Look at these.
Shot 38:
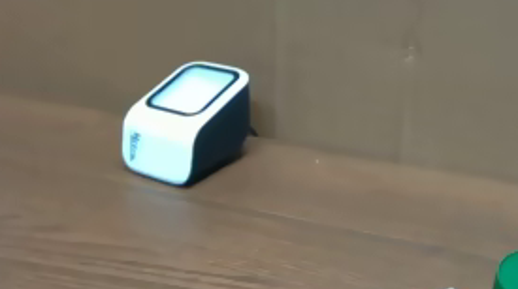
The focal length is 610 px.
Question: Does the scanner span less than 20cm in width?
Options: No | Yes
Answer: Yes

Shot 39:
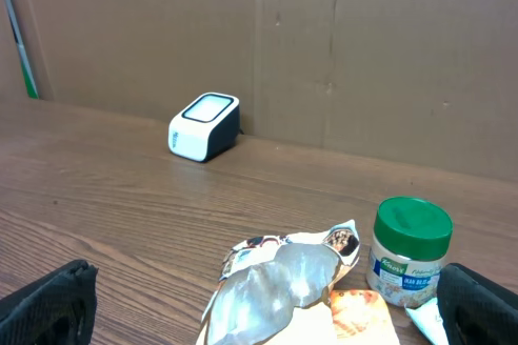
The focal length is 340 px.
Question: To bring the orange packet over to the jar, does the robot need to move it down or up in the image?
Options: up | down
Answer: up

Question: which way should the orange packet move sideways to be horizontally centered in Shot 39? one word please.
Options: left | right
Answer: left

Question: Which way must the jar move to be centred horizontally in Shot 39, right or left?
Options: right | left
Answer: left

